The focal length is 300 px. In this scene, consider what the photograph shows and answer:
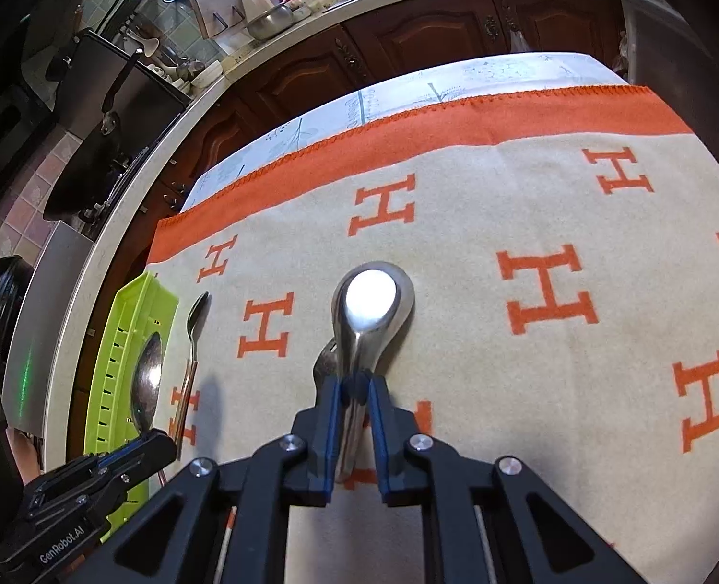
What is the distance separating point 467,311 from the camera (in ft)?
0.450

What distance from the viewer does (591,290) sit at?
11.1cm

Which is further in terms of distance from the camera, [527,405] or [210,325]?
[210,325]

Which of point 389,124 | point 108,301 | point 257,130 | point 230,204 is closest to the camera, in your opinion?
point 389,124

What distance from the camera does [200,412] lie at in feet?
0.612

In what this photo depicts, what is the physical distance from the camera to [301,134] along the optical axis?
33.0 cm

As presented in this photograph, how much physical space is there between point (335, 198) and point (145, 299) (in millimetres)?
207

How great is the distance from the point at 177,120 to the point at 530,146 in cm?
73.1

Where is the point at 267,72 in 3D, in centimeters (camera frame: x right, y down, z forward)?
(-24.2, -59.9, 60.1)

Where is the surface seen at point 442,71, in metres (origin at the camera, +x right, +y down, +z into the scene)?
(0.103, -0.273, 0.274)

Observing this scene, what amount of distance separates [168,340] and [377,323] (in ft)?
0.782

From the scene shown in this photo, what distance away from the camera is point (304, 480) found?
0.065 meters

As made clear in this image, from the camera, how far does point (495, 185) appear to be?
0.162 metres

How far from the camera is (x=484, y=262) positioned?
144 mm

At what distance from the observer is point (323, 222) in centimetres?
21.4

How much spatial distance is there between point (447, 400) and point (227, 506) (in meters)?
0.100

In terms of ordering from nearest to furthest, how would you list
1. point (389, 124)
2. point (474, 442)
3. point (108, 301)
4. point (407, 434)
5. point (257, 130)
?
point (407, 434) → point (474, 442) → point (389, 124) → point (108, 301) → point (257, 130)

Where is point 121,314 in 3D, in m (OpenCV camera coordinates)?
(-0.307, 0.023, 0.285)

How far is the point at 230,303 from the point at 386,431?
7.20 inches

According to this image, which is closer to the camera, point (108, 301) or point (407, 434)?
point (407, 434)

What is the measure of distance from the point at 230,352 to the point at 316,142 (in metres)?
0.242

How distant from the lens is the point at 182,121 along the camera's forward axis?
47.6 cm

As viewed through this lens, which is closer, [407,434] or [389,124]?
[407,434]
